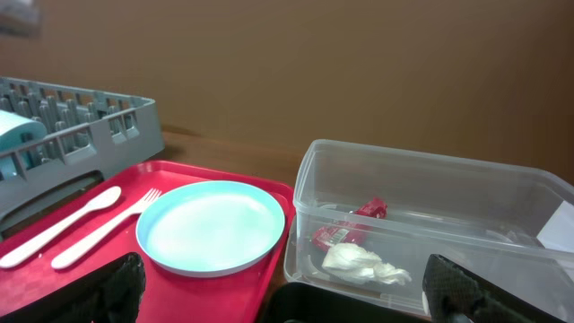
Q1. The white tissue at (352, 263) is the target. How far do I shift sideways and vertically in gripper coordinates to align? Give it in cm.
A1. right by 7, down by 15

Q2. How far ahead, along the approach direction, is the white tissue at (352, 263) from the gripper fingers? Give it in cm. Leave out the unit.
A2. 15

